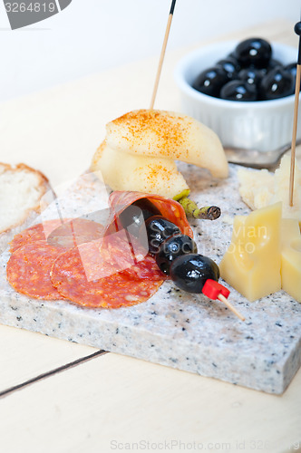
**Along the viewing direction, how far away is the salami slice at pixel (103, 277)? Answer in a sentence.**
The depth is 41.0 centimetres.

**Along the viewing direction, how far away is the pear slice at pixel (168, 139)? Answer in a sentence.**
The depth is 45.8 centimetres.

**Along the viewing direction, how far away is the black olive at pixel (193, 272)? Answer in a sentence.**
The depth is 38.9 centimetres.

